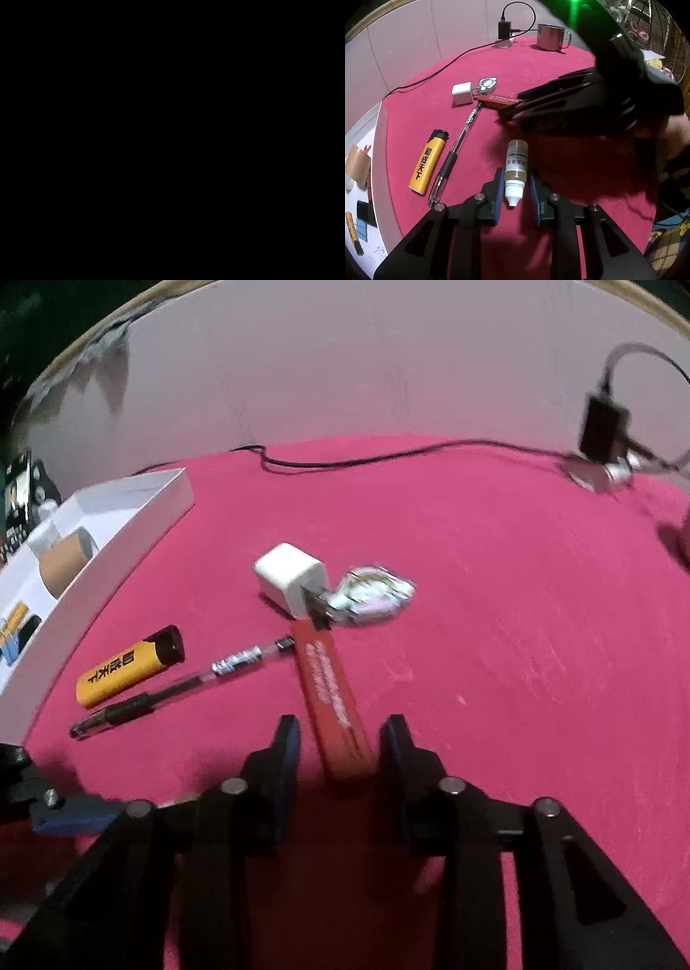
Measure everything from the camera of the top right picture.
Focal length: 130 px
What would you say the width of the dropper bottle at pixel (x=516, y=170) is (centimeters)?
2 centimetres
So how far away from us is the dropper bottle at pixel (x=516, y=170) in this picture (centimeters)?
11 centimetres
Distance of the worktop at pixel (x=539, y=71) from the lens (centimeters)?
25 centimetres
